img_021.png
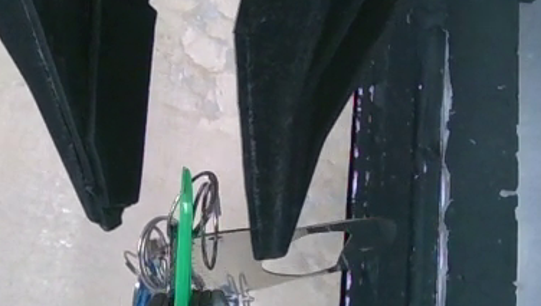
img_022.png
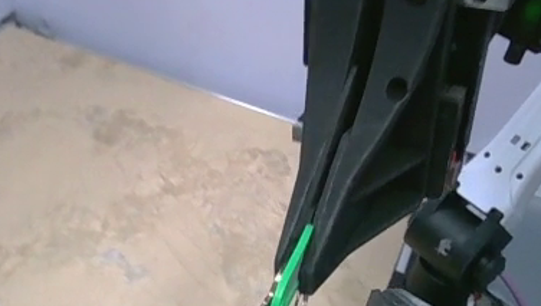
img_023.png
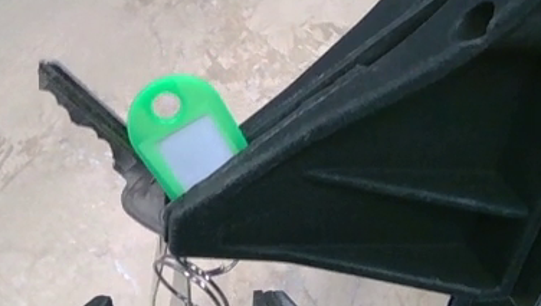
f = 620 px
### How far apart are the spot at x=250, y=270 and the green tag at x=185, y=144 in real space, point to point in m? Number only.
0.370

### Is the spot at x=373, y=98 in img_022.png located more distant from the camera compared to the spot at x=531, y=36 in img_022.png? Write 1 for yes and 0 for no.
0

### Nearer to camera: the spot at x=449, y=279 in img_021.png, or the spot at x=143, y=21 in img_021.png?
spot at x=143, y=21 in img_021.png

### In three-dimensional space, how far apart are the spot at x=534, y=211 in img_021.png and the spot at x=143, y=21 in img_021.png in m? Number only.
0.364

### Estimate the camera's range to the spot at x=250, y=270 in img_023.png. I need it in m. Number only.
0.495

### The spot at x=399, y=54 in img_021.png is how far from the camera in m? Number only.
0.473

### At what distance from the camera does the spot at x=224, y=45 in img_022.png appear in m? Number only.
0.944

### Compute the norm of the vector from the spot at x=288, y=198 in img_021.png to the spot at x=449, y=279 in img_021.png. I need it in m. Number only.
0.329

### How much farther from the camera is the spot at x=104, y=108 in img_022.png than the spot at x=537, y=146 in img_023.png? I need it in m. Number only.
0.733

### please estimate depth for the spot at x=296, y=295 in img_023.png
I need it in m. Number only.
0.492

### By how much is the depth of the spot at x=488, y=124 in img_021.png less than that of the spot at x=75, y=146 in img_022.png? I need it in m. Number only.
0.343

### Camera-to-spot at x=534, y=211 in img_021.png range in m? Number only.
0.434

